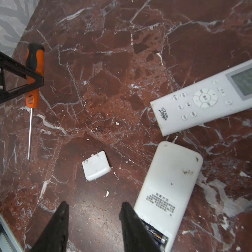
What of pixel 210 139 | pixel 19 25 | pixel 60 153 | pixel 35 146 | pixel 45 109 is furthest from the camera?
pixel 19 25

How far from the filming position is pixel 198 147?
224 millimetres

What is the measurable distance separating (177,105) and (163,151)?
0.07m

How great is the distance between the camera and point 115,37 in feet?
1.04

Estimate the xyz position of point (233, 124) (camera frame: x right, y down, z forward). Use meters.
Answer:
(0.134, -0.002, 0.223)

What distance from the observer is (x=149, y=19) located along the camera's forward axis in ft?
1.00

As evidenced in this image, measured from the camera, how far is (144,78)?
273 millimetres

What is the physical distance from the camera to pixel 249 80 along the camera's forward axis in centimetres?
21.6

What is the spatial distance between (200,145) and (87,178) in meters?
0.18

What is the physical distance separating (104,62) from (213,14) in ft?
0.64

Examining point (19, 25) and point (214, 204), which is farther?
point (19, 25)

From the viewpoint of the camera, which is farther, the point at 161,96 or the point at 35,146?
the point at 35,146

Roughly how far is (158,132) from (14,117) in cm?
38.2

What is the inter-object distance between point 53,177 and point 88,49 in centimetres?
28.8

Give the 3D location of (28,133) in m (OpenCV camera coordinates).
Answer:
(-0.247, 0.018, 0.315)

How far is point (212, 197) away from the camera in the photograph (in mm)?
205

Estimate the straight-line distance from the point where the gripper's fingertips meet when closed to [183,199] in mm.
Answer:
141

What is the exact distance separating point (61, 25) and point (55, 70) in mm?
146

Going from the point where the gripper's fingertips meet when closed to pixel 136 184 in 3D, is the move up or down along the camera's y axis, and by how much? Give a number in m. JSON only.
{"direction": "down", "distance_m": 0.033}

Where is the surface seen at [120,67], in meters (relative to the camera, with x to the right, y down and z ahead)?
(-0.015, -0.110, 0.293)

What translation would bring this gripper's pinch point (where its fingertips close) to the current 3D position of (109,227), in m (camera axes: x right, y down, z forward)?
(-0.004, 0.097, 0.128)

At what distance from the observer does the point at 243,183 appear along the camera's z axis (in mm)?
204

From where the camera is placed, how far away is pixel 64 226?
7.3cm

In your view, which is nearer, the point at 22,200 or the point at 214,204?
the point at 214,204

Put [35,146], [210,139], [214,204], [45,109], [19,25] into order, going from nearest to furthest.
[214,204] → [210,139] → [35,146] → [45,109] → [19,25]

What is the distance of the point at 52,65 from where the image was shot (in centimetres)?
35.5

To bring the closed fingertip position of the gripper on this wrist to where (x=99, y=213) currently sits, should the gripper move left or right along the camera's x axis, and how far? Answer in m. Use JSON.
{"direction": "left", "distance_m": 0.021}
